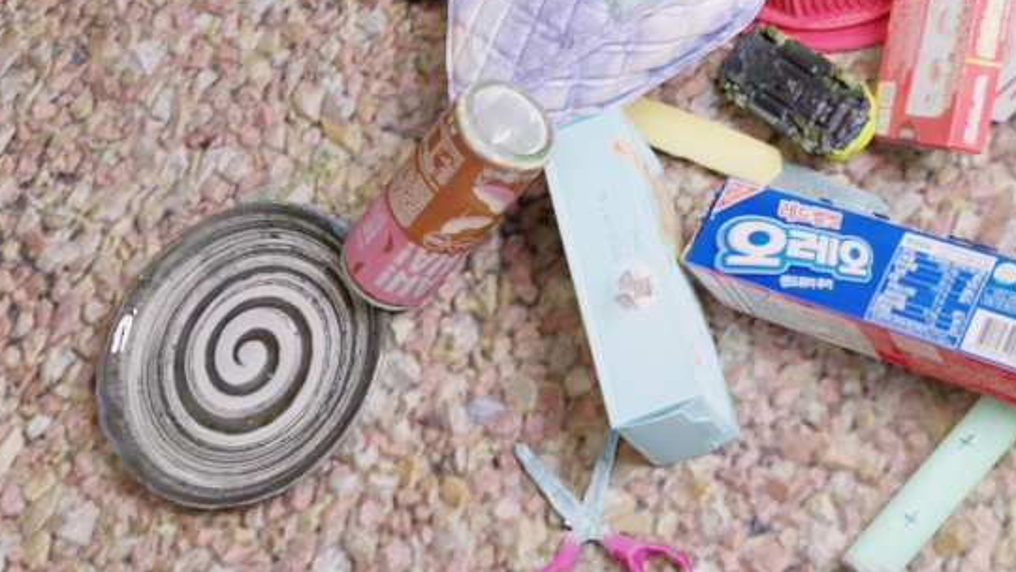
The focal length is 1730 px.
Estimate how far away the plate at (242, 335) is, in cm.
96.7
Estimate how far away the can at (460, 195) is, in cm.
91.0
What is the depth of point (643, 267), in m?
0.868
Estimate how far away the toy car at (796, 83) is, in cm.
93.6
